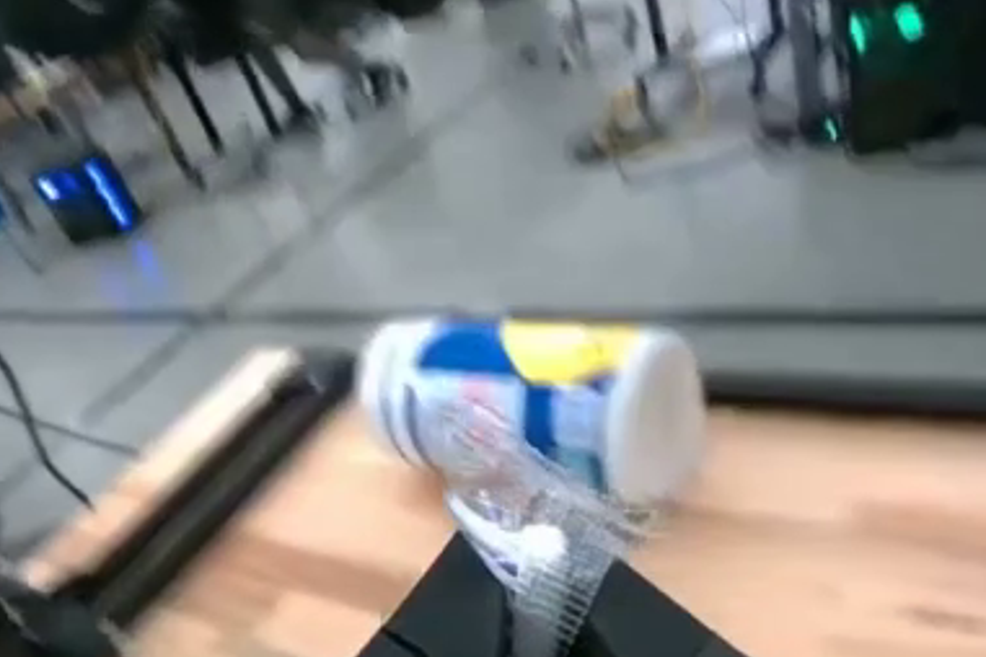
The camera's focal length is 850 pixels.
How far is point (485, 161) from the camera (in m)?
3.882
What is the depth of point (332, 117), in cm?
542.8
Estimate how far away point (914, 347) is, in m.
1.934
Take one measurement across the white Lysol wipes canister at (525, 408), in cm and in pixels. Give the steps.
Actual size ≈ 22.6 cm
Opposite edges: (362, 400), (703, 418)
Size in the image = √((703 − 362)² + (418 − 400)²) = 341 px
